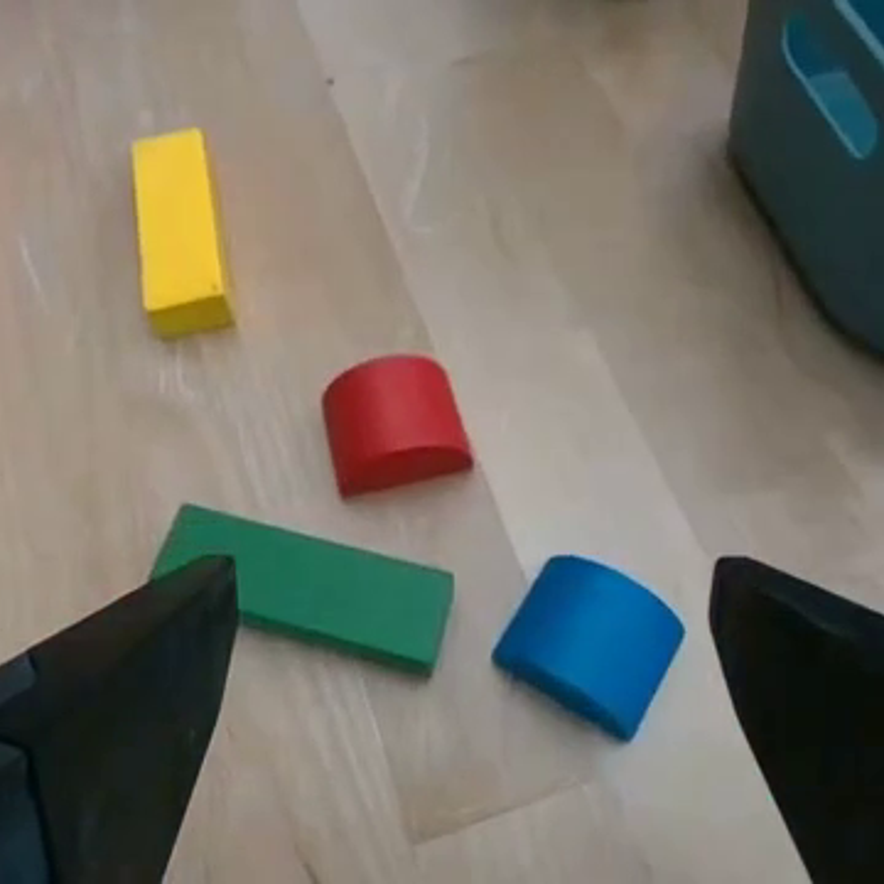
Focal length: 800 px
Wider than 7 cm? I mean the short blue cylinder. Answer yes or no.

no

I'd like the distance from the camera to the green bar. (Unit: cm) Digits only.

19

